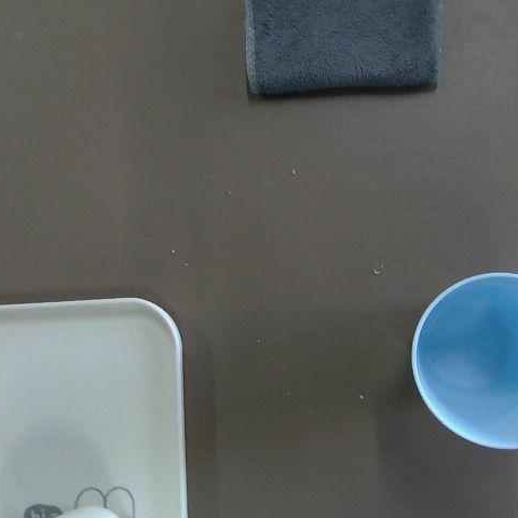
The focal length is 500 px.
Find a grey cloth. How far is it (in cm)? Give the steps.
Position in the image: (305, 43)
Edges: (247, 46), (438, 46)
Span in pixels = 438 − 247 = 191 px
Actual span ≈ 12.0 cm
Depth = focal length × actual span ÷ span in pixels = 500 × 12.0 ÷ 191 = 31.4 cm
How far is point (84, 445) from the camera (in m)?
0.329
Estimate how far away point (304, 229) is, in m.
0.322
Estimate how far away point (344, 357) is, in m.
0.311
